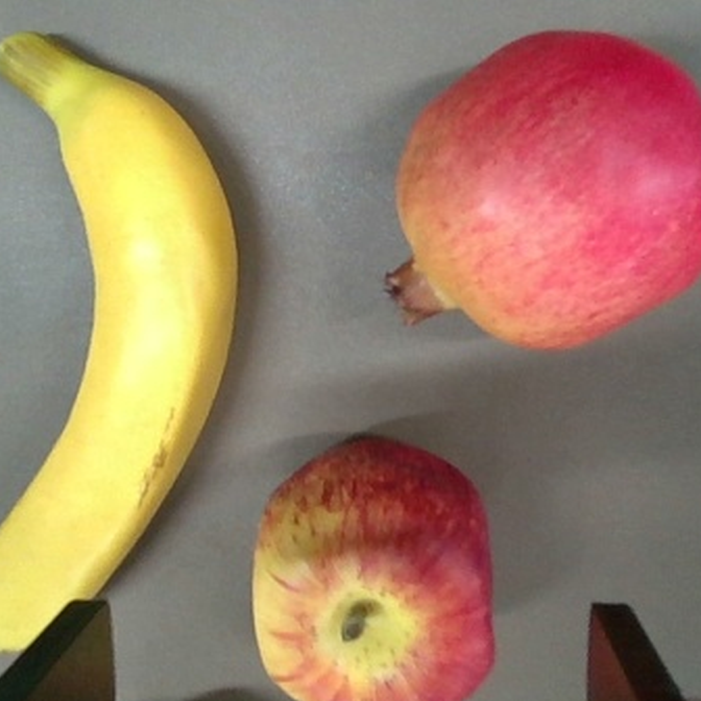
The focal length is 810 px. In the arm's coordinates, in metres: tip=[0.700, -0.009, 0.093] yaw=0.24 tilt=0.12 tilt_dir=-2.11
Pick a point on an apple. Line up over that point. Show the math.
Apple: at (374, 551)
Spot straight below the gripper: (371, 569)
Offset right in the picture: about 0.001 m
Offset up in the picture: about 0.004 m
Picture right, in the arm's axes = (cos(yaw), sin(yaw)) = (cos(0.24), sin(0.24)) = (0.971, 0.238)
Picture up, in the arm's axes = (-sin(yaw), cos(yaw)) = (-0.238, 0.971)
Move = offset right * picture right + offset up * picture up = 0.001 * (0.971, 0.238) + 0.004 * (-0.238, 0.971) = (0.000, 0.004) m
Goal = tip + move = (0.700, -0.009) + (0.000, 0.004) = (0.700, -0.005) m
Distance to move = sqrt(0.000^2 + 0.004^2) = 0.004 m
Lined up already (within 0.02 m)? 0.004 < 0.02, so yes
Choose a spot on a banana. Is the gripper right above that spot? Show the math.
Banana: at (147, 184)
Spot straight below the gripper: (371, 569)
Offset right in the picture: about -0.059 m
Offset up in the picture: about 0.094 m
Picture right, in the arm's axes = (cos(yaw), sin(yaw)) = (cos(0.24), sin(0.24)) = (0.971, 0.238)
Picture up, in the arm's axes = (-sin(yaw), cos(yaw)) = (-0.238, 0.971)
Move = offset right * picture right + offset up * picture up = -0.059 * (0.971, 0.238) + 0.094 * (-0.238, 0.971) = (-0.080, 0.077) m
Goal = tip + move = (0.700, -0.009) + (-0.080, 0.077) = (0.620, 0.068) m
Distance to move = sqrt((-0.080)^2 + 0.077^2) = 0.111 m
Lined up (within 0.02 m)? 0.111 >= 0.02, so no
